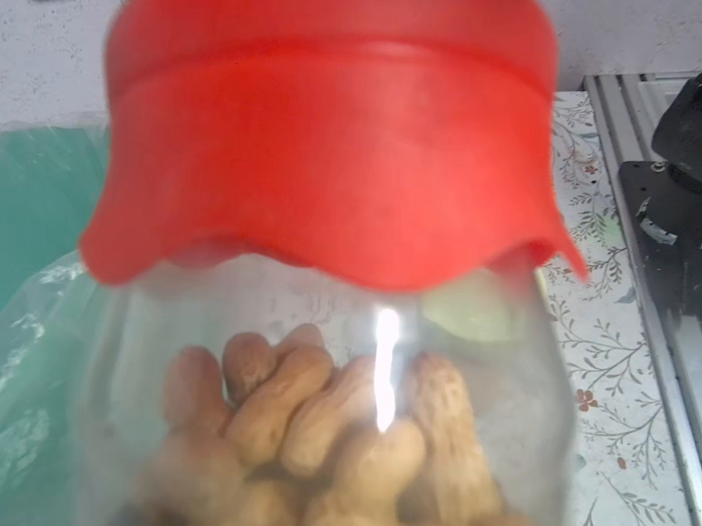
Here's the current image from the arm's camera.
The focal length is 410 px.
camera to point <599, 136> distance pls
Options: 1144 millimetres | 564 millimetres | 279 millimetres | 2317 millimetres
564 millimetres
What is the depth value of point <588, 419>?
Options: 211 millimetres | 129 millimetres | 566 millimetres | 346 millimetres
346 millimetres
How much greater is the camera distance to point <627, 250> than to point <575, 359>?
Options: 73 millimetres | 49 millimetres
73 millimetres
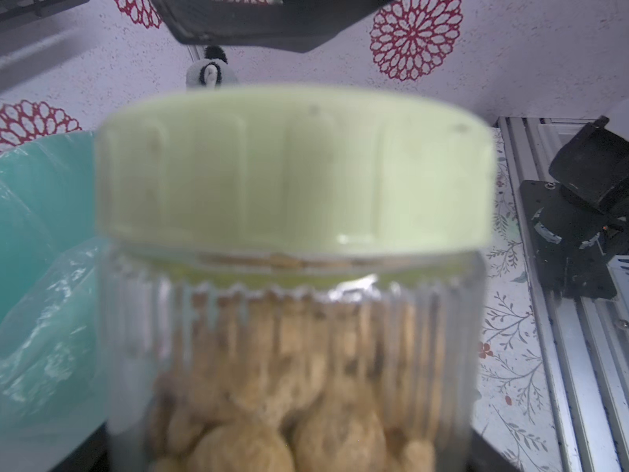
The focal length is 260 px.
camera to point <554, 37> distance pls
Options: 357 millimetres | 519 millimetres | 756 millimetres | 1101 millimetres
519 millimetres
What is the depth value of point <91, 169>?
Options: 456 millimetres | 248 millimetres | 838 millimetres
248 millimetres
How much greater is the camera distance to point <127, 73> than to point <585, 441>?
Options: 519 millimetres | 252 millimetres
252 millimetres
